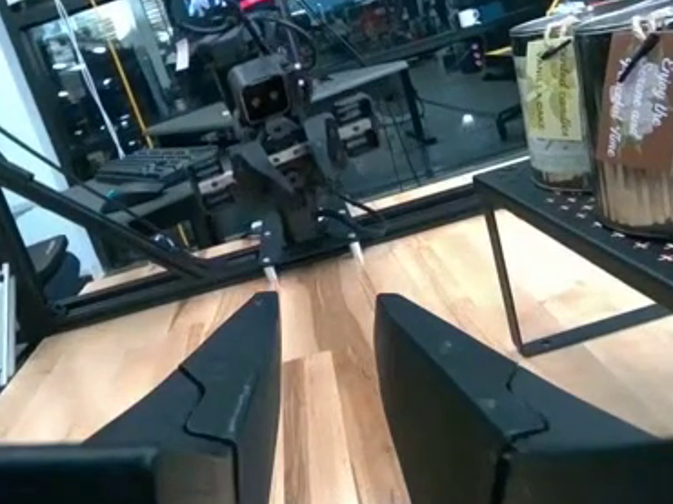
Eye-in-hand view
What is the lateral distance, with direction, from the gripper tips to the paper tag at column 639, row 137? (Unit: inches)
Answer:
I'd say 5.2 inches to the right.
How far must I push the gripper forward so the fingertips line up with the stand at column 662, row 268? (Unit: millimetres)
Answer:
Roughly 109 millimetres ahead of the tips.
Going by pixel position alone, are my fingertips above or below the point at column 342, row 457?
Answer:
In the camera image, the fingertips are above the point at column 342, row 457.
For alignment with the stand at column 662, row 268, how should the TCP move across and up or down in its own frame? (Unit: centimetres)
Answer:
The gripper should go 13.6 centimetres to the right and 4.3 centimetres down.
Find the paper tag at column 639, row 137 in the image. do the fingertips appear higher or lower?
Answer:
The fingertips are lower in the image.
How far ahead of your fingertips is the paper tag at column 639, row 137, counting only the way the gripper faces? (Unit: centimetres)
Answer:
Approximately 13.4 centimetres.
